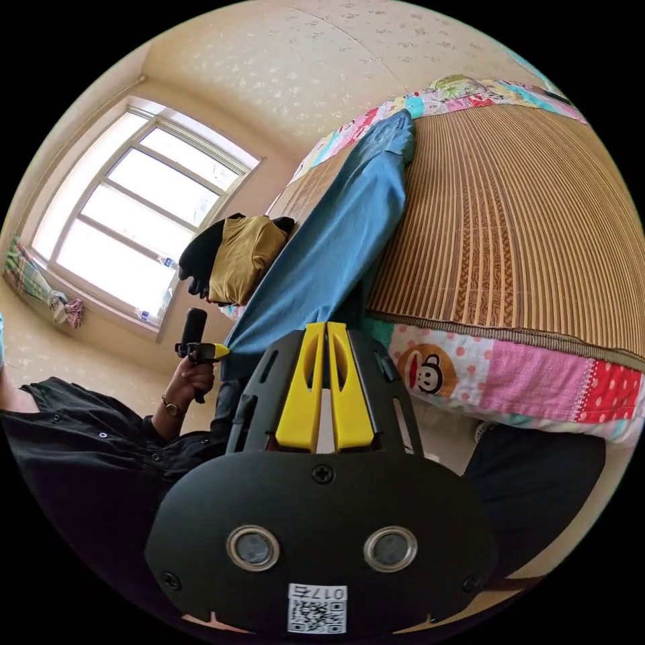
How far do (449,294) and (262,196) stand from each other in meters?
1.826

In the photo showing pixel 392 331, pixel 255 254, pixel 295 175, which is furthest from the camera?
pixel 295 175

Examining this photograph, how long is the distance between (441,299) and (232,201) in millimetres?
1762

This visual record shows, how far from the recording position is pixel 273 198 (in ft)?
4.833

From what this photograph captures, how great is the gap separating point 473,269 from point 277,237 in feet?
1.870

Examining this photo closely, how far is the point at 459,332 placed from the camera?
165 millimetres

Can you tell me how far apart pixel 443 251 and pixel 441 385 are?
16.9 centimetres

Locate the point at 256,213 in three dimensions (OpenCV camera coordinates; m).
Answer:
(-0.584, -1.019, 1.422)

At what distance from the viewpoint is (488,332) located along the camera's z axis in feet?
0.466

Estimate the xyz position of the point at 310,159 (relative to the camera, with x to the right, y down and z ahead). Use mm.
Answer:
(-96, -1234, 1044)

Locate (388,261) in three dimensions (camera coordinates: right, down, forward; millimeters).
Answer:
(98, -102, 265)

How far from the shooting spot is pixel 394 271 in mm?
254

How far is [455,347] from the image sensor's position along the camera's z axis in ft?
0.544

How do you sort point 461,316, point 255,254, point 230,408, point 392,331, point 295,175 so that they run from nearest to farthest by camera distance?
1. point 461,316
2. point 392,331
3. point 230,408
4. point 255,254
5. point 295,175

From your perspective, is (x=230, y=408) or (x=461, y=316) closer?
(x=461, y=316)

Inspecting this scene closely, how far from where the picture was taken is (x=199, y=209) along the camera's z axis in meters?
1.309

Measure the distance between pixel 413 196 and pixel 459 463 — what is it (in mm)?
869

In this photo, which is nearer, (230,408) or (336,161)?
(230,408)

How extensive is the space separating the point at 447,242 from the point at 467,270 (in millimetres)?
55

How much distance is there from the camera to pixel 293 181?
991 mm

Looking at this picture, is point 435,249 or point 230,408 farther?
point 230,408

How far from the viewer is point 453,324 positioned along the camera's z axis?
6.76 inches

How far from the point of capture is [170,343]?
3.987 feet
